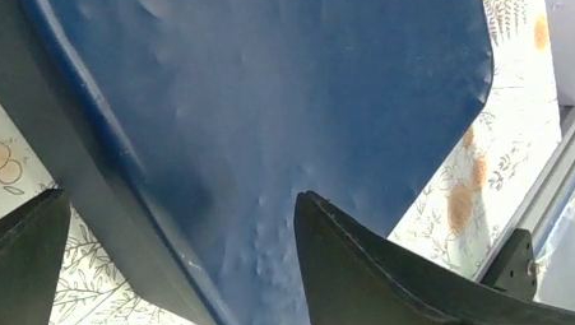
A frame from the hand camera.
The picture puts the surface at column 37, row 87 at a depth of fourteen centimetres.
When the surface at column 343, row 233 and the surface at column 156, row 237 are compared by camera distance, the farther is the surface at column 156, row 237.
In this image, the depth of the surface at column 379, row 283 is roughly nine centimetres.
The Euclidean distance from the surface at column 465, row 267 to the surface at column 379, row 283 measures thirty-nine centimetres.
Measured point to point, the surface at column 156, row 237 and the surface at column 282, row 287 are five centimetres apart.
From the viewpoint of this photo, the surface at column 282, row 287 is eighteen centimetres away.
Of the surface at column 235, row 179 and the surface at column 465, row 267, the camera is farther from the surface at column 465, row 267.
